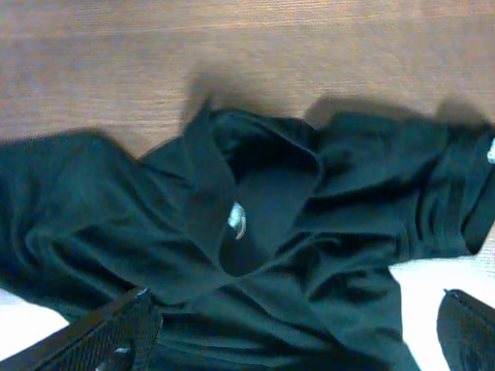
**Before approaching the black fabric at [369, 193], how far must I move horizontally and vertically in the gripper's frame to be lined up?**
Right: 6.7 cm, down: 6.9 cm.

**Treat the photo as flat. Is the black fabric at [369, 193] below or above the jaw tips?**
Above.

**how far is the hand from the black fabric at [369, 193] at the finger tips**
23.4 cm.

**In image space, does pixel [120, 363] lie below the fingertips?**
Yes.

